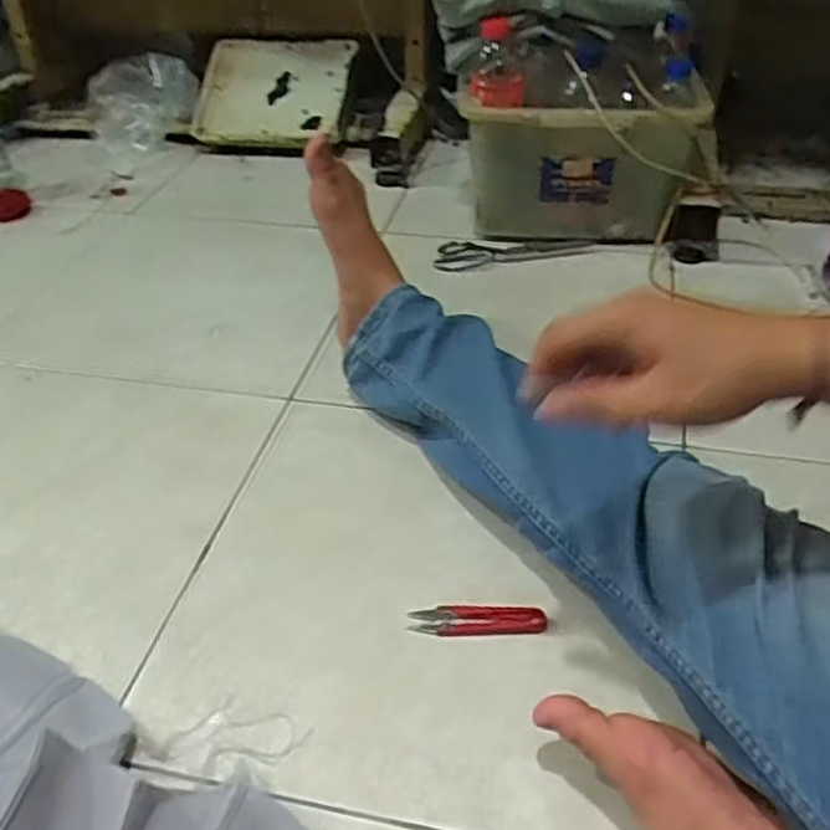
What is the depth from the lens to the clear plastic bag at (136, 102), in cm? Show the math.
Edges: (86, 95), (198, 95)
True span across the line of sight ≈ 20.5 cm
Span in the image = 198 - 86 = 112 px
Focal length ≈ 790 px
Distance from the camera = focal length · true span / span in the image = 790 · 20.5 / 112 = 144.6 cm
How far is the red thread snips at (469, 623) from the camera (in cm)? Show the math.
Edges: (410, 618), (547, 618)
True span across the line of sight ≈ 10.6 cm
Span in the image = 547 - 410 = 137 px
Distance from the camera = focal length · true span / span in the image = 790 · 10.6 / 137 = 61.1 cm
